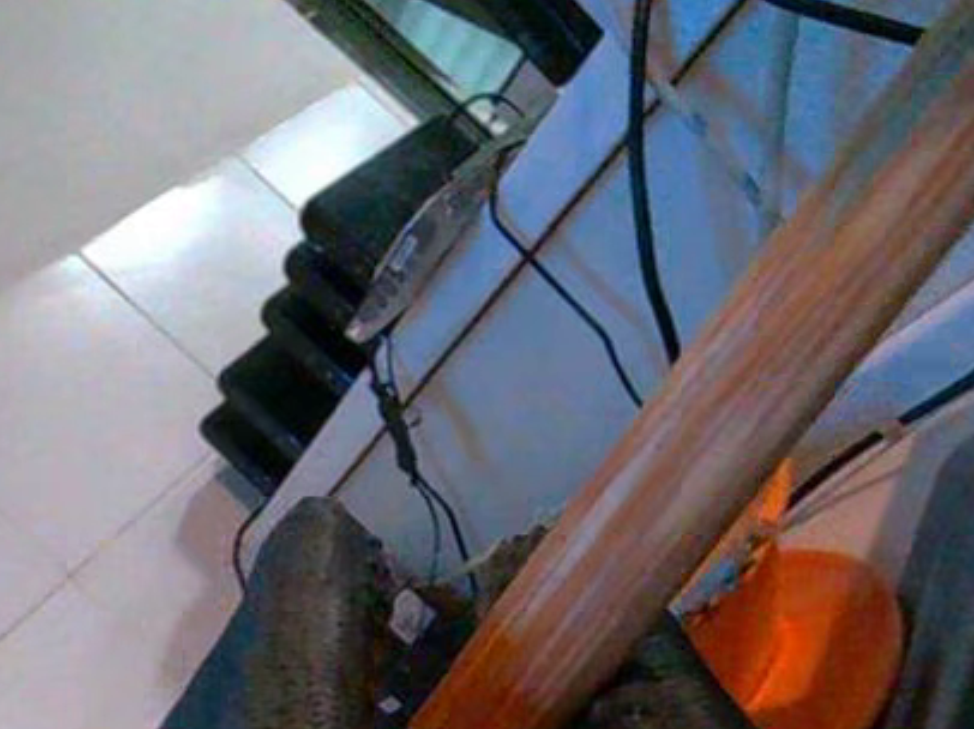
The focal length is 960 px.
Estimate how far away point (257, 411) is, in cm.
83.8
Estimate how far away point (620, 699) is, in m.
0.074
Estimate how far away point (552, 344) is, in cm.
55.5
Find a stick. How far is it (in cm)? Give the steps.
Position in the image: (737, 377)
Edge pixels: (679, 362), (787, 450)
Size in the image = sqrt((787 - 679)^2 + (450 - 362)^2) = 139 px
Actual size ≈ 1.1 cm
Depth = focal length * actual size / size in the image = 960 * 1.1 / 139 = 7.6 cm
